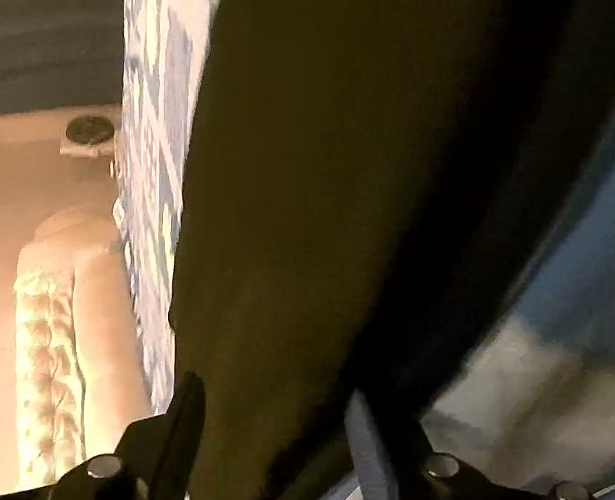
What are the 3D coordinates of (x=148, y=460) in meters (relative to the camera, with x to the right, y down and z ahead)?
(-0.031, 0.042, 0.079)

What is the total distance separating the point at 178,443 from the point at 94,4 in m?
3.15

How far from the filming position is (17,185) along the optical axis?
251.8 centimetres

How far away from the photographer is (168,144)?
0.39 meters

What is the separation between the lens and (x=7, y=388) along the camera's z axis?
1621mm

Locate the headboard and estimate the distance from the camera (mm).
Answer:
(50, 353), 1540 mm

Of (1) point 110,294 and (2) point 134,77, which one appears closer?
(2) point 134,77

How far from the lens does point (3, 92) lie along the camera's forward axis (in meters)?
2.56

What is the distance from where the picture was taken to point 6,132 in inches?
109.70

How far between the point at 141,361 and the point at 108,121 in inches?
78.47

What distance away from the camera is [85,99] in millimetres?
2884

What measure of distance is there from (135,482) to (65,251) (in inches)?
81.54

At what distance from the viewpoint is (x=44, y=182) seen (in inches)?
100.63

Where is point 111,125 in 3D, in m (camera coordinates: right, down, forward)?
(-1.334, -0.877, 2.785)

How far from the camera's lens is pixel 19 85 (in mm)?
2580

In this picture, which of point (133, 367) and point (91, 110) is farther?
point (91, 110)

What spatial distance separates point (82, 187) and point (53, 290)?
3.467 ft

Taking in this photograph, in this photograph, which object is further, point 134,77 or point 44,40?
point 44,40
